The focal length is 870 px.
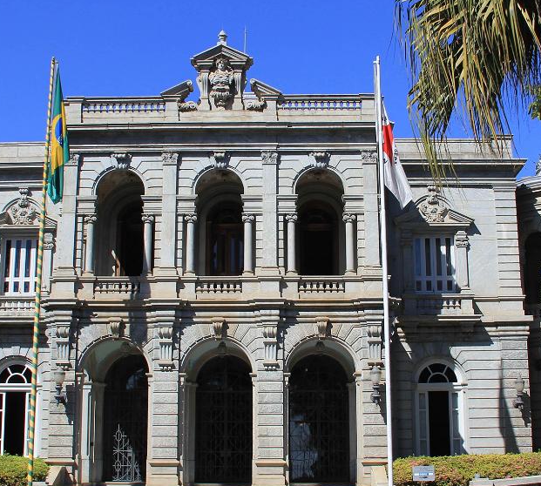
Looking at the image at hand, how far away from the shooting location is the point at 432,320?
99.1 ft

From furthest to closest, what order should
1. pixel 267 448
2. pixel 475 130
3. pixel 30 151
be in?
pixel 30 151 → pixel 267 448 → pixel 475 130

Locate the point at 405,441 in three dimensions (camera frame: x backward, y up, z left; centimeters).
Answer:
(-2959, -678, -462)

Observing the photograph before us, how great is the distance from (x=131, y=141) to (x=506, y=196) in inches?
541

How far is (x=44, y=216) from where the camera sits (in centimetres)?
2609

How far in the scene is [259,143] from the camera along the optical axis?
29.3 meters

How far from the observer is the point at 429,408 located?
100.0 feet

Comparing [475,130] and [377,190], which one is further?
[377,190]

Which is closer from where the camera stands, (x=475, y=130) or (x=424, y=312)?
(x=475, y=130)

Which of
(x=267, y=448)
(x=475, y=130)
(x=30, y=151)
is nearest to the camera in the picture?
(x=475, y=130)

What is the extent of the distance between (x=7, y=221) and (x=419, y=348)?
1588 centimetres

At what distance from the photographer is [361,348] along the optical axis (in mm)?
27717

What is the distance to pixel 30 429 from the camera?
80.2 ft

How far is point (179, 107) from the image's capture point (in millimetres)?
29771

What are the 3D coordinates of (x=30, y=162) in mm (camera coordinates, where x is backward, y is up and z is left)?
(-32890, 3046, 9057)

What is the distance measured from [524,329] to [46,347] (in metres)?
16.8

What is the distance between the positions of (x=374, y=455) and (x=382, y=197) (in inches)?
315

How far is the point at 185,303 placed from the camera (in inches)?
1103

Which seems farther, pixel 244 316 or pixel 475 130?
pixel 244 316

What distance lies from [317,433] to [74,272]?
999 cm

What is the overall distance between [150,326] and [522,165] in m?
14.7

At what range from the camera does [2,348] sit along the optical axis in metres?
31.6

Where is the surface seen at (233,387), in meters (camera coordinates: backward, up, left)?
(-30.51, -5.08, 1.29)
